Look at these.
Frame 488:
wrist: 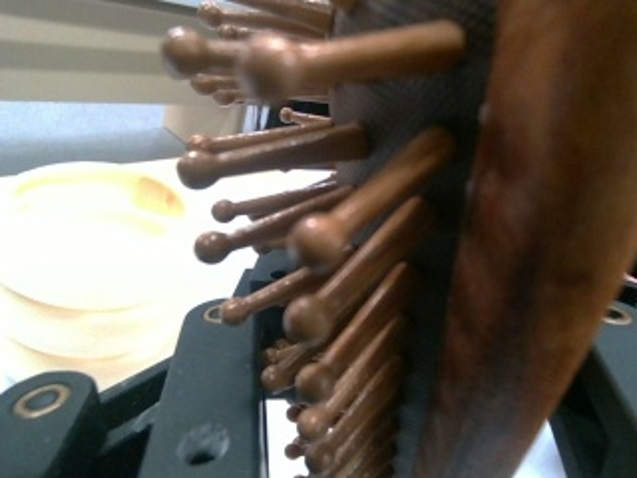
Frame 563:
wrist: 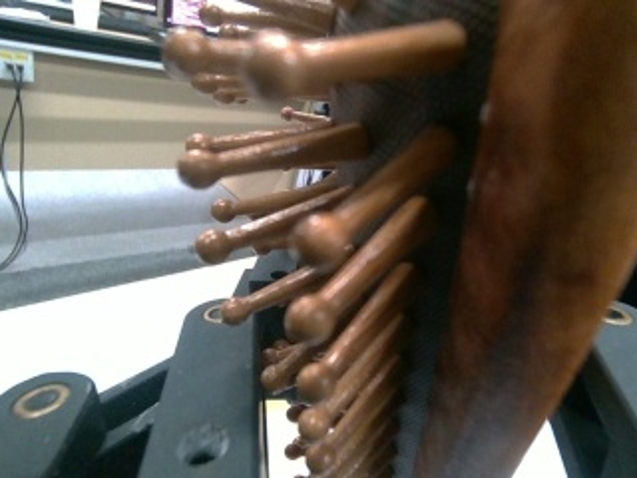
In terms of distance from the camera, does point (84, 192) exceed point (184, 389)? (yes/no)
yes
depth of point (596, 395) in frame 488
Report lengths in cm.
6.2 centimeters
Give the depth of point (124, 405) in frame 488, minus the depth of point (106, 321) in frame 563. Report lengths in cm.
-35.2 centimeters
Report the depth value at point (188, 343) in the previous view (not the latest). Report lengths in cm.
7.2 centimeters
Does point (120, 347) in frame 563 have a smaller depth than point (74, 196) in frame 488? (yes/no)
no
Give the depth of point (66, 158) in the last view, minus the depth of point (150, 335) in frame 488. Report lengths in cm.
113.8 centimeters
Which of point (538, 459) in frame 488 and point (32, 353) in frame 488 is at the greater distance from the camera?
point (538, 459) in frame 488
